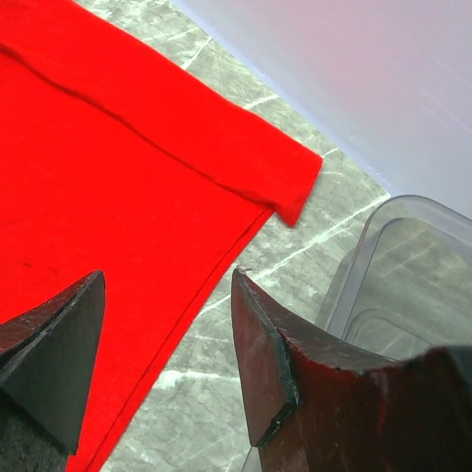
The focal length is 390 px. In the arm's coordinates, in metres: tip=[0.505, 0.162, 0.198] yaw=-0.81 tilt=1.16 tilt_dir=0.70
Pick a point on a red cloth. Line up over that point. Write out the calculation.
Red cloth: pixel (37, 151)
Spot straight below the gripper: (148, 316)
Error right in the image ≈ -0.103 m
Error up in the image ≈ 0.144 m
Image right, in the arm's axes = (cos(yaw), sin(yaw)) = (cos(-0.81), sin(-0.81)) = (0.689, -0.724)
Image up, in the arm's axes = (-sin(yaw), cos(yaw)) = (0.724, 0.689)
Move = error right · image right + error up · image up = -0.103 · (0.689, -0.724) + 0.144 · (0.724, 0.689) = (0.033, 0.174) m
New position = tip + move = (0.505, 0.162) + (0.033, 0.174) = (0.538, 0.336) m
Distance to move = √(0.033² + 0.174²) = 0.177 m
Lined up to begin with (within 0.02 m)? 0.177 ≥ 0.02, so no
